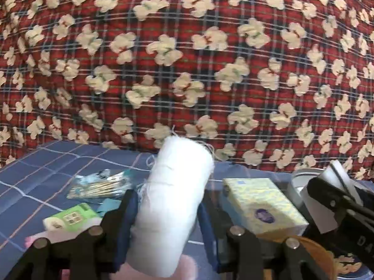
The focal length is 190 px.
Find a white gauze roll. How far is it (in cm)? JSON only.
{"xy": [174, 201], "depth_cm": 9.4}
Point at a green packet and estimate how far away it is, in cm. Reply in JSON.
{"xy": [69, 217], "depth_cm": 20.2}
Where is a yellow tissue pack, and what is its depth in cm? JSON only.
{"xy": [261, 208], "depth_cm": 21.6}
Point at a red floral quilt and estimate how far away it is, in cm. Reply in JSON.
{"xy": [171, 44], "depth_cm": 36.7}
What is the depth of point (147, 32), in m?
0.36
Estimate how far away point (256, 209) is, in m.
0.21
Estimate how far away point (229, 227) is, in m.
0.08
